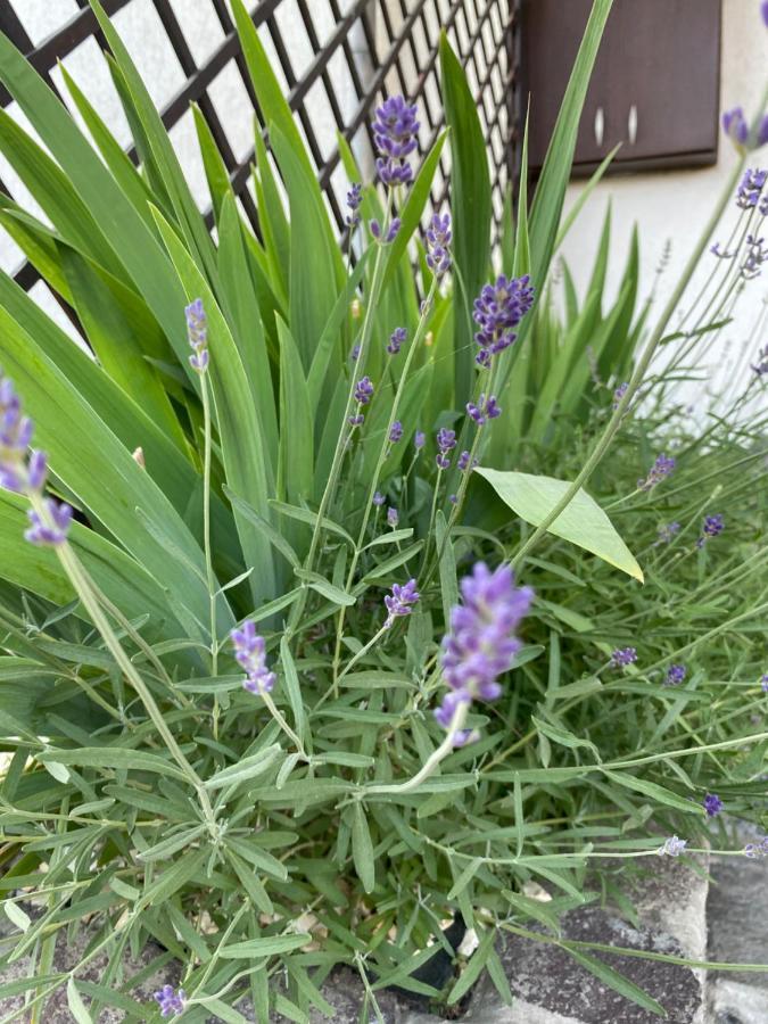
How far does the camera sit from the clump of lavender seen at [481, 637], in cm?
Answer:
25.2cm
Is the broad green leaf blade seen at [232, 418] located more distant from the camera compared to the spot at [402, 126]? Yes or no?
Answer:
yes
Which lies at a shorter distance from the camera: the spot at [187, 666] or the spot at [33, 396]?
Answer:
the spot at [33, 396]
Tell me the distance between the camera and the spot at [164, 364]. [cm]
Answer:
79.7cm
